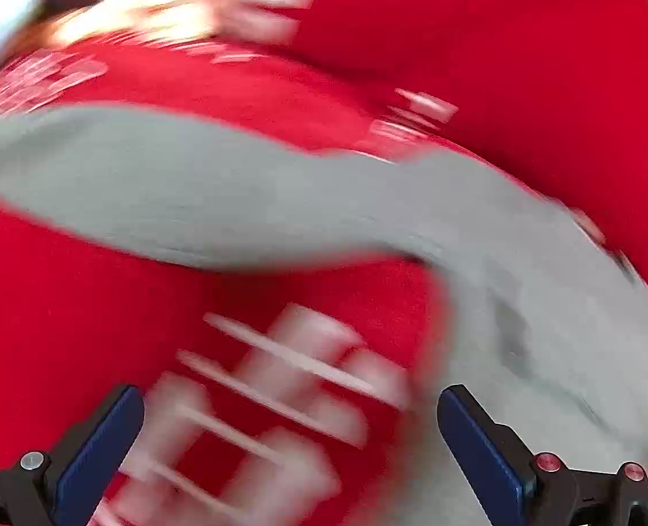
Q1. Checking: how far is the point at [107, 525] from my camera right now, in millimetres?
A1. Close to 83 millimetres.

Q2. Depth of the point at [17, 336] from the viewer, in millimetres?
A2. Depth: 108 millimetres.

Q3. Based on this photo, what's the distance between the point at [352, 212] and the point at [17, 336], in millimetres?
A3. Around 186 millimetres, point to point.

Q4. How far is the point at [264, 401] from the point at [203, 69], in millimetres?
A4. Estimated: 289 millimetres.

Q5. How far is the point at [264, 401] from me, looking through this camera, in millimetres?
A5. About 130 millimetres.

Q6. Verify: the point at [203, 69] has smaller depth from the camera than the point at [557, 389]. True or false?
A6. False.

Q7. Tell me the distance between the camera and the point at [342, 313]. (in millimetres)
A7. Maybe 162 millimetres.

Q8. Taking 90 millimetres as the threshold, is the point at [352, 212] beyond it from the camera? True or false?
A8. True.

